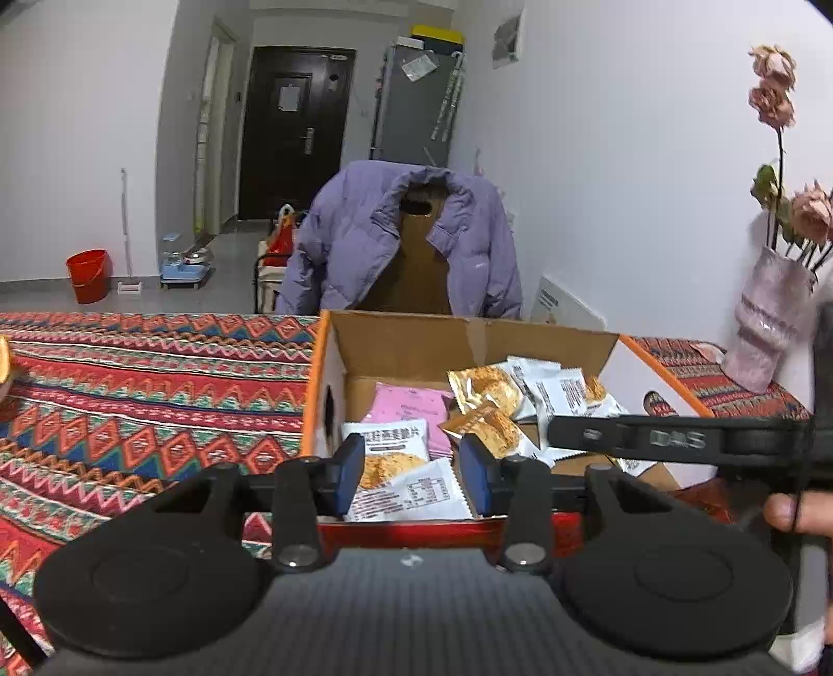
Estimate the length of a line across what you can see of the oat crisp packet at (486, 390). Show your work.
Physical size: about 6.5 cm
Endpoints: (451, 386), (522, 394)
Size in the image = sqrt((522 - 451)^2 + (394 - 386)^2) = 71 px
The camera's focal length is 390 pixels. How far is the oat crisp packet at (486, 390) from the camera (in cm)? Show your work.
Depth = focal length * physical size / size in the image = 390 * 6.5 / 71 = 35.7 cm
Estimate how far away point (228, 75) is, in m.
2.761
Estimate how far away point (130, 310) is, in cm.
192.4
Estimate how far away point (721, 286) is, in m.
0.679
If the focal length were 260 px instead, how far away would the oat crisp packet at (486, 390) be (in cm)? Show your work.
Depth = focal length * physical size / size in the image = 260 * 6.5 / 71 = 23.8 cm
